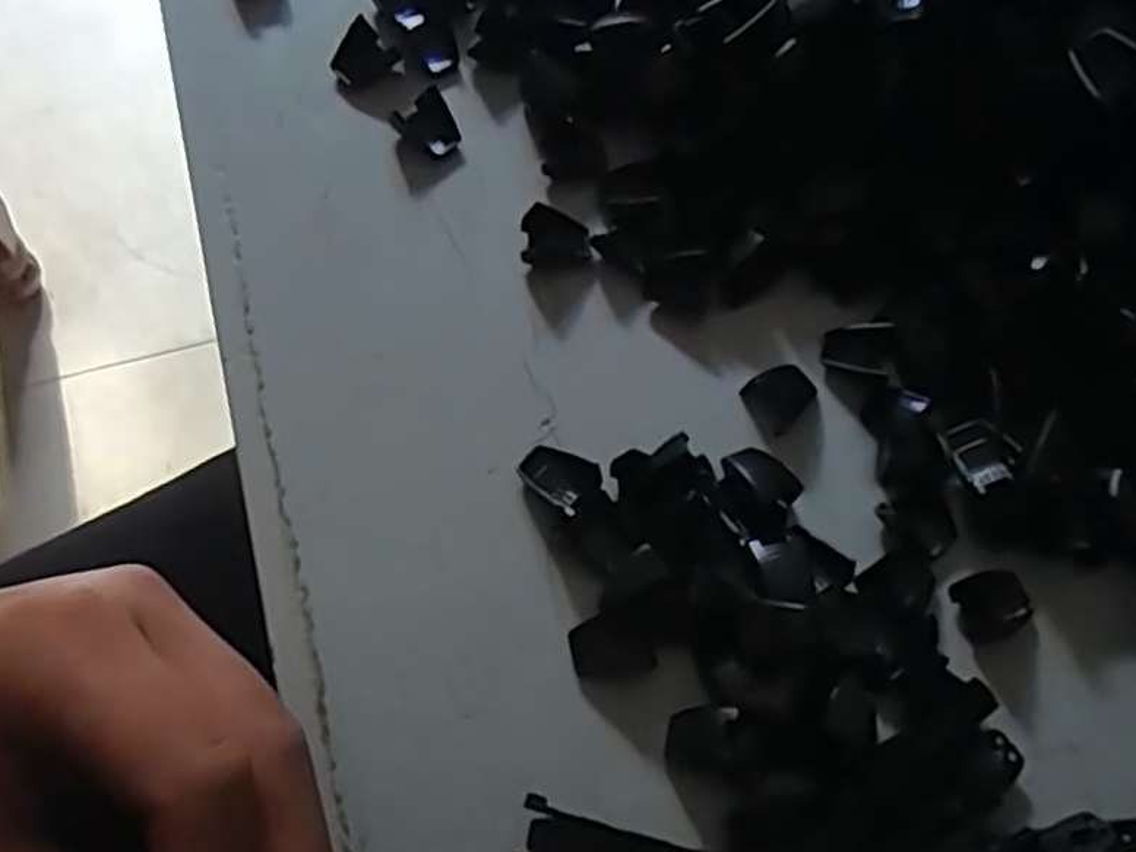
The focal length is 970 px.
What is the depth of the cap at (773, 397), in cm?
31.5
